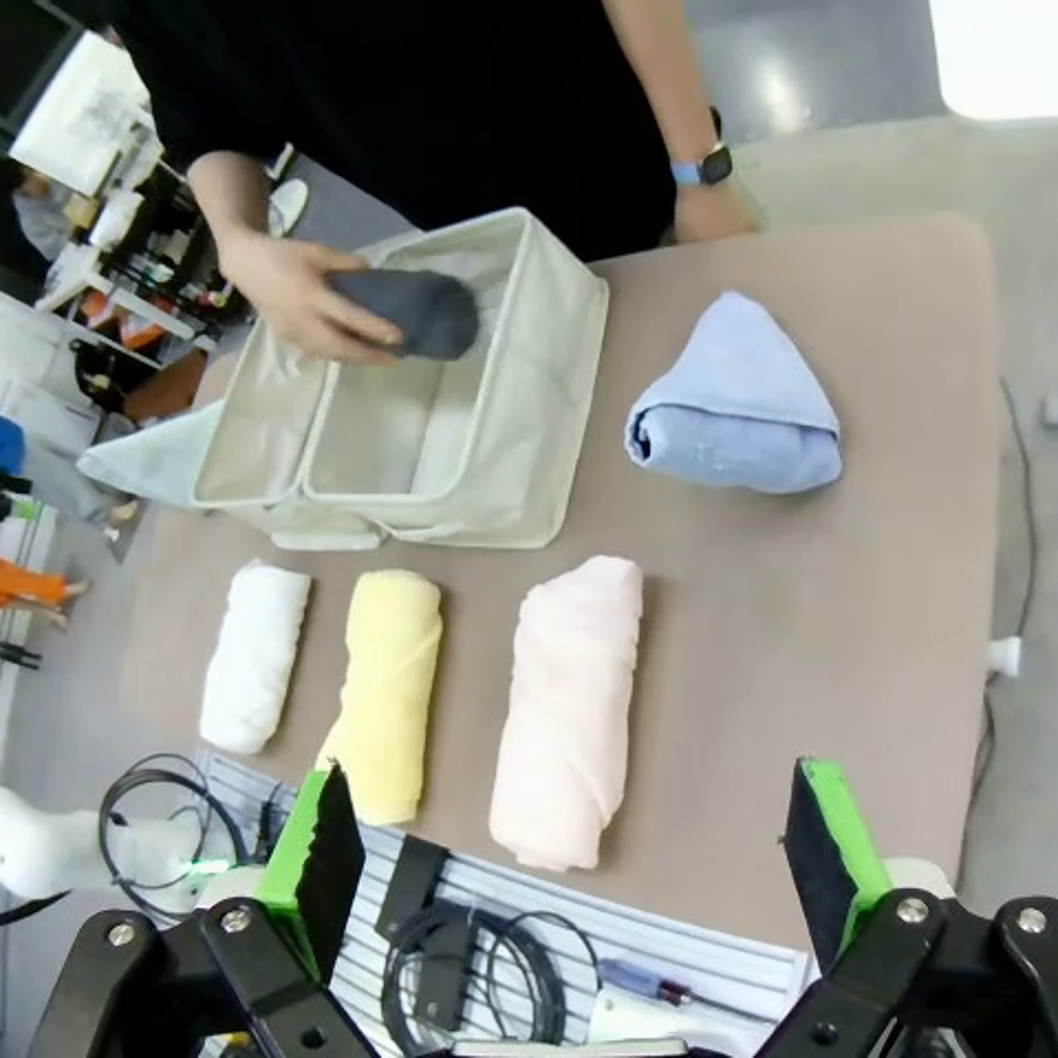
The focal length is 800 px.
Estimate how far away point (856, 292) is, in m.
0.63
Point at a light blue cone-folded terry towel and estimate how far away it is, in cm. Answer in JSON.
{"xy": [739, 417], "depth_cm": 51.3}
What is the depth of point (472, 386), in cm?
84.2
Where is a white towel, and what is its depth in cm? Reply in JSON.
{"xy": [250, 671], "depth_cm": 81.7}
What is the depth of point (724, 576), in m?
0.62
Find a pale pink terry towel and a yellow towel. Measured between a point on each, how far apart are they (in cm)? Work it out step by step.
Pale pink terry towel: at (563, 765), depth ≈ 57.0 cm
Yellow towel: at (375, 739), depth ≈ 68.3 cm
Difference in the image plane ≈ 17.0 cm
Depth difference = 68.3 - 57.0 = 11.3 cm
Straight-line distance = sqrt(difference in the image plane^2 + depth difference^2) = sqrt(17.0^2 + 11.3^2) = 20.4 cm
